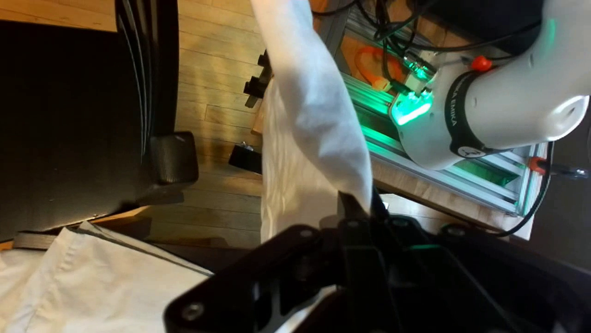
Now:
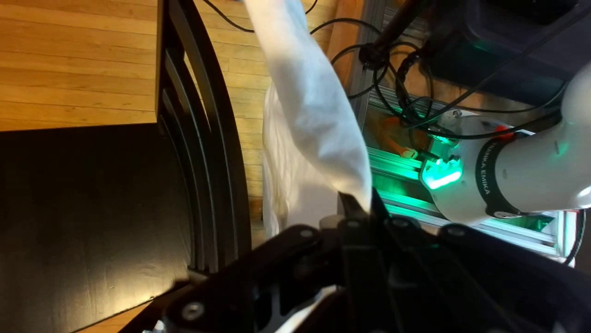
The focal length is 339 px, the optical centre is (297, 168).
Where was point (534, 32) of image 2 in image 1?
out of view
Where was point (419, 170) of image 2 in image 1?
[389, 104]
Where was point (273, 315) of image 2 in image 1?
on the gripper
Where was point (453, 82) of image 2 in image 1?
[440, 19]
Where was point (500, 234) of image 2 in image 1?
[463, 183]
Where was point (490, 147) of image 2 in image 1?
[464, 77]
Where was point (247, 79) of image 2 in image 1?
[231, 17]
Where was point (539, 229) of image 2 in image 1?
[503, 185]
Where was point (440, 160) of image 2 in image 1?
[412, 93]
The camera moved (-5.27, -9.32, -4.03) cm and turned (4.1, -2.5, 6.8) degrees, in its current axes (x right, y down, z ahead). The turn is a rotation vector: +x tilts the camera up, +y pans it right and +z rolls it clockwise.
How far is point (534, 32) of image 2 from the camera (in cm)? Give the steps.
Same point in image 1: out of view, so can't triangulate
Depth by eye ≈ 54.3 cm
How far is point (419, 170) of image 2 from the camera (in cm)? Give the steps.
Same point in image 1: (389, 104)
Lens distortion: small
Without the rotation = (389, 104) rotated by (-4.1, 2.5, -6.8) degrees = (397, 117)
Shift in y = 117 − 170 = -53 px
Pixels from centre = 117 − 168 = -51 px
Depth = (focal length × move down − pixels from centre × move ahead) ÷ shift = (339 × (-9.32) − (-51) × (-4.03)) ÷ (-53) = (-3159.48 − 205.53) ÷ (-53) = -3365.01 ÷ (-53) = 63.5 cm
